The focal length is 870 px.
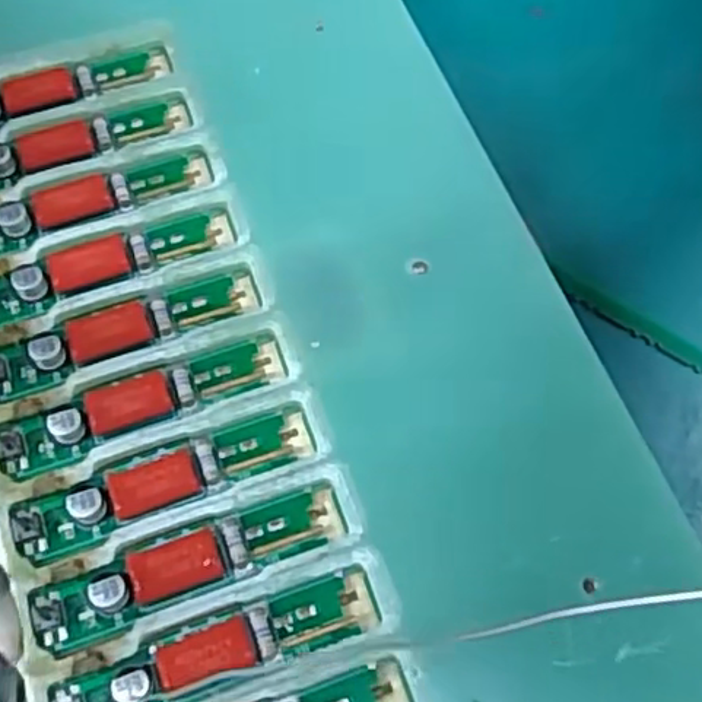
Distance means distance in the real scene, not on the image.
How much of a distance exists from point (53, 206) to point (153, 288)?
0.03m

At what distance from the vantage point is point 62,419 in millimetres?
164

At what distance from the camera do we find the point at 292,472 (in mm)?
162

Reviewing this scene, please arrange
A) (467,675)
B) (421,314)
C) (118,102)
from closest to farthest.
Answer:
1. (467,675)
2. (421,314)
3. (118,102)

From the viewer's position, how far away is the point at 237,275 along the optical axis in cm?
18.5

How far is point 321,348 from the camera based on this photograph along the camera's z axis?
17.2cm

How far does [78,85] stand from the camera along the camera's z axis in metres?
0.20

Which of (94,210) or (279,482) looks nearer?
(279,482)

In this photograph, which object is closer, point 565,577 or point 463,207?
point 565,577

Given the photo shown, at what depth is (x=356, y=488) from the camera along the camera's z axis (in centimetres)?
16.0

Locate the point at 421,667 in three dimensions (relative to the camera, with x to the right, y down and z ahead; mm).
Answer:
(12, 53, 146)

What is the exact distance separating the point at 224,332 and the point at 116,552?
0.05 metres

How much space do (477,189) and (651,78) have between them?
8.6 centimetres

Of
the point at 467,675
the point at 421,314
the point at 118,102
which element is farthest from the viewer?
the point at 118,102

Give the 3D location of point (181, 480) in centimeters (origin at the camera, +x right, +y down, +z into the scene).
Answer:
(-3.1, 2.4, 16.1)

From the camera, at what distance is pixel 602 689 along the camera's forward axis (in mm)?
145

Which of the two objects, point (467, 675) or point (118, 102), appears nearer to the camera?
point (467, 675)

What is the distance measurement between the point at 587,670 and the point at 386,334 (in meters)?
0.07

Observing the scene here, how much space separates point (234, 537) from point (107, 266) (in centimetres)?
6.4

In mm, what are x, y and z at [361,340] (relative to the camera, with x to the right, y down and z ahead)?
(2, -2, 173)

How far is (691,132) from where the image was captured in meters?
0.24

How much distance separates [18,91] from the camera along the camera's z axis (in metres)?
0.20
